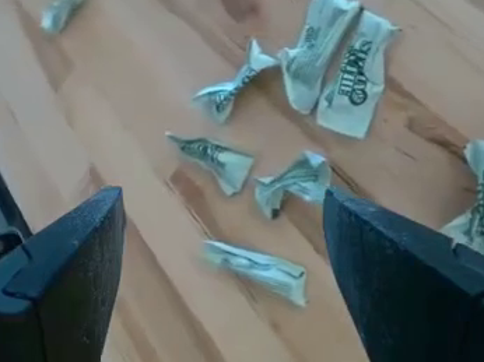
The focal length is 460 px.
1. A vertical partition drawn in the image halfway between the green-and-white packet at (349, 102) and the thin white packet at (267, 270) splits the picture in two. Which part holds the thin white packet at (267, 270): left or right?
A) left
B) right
A
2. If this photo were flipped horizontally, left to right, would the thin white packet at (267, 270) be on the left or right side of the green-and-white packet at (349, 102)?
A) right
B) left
A
